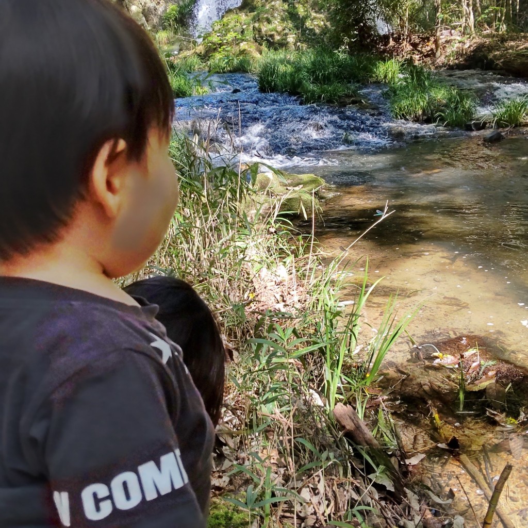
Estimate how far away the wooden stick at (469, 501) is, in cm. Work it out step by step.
Opposite edges: (458, 476), (480, 527)
True size ≈ 20.7 cm
Size in the image = √((480 − 458)² + (527 − 476)²) = 56 px
Focal length ≈ 540 px
Distance = focal length × true size / size in the image = 540 × 20.7 / 56 = 199.6 cm
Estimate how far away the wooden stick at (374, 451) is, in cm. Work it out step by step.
Opposite edges: (334, 406), (404, 492)
True size ≈ 40.4 cm
Size in the image = √((404 − 334)² + (492 − 406)²) = 111 px
Distance = focal length × true size / size in the image = 540 × 40.4 / 111 = 196.5 cm
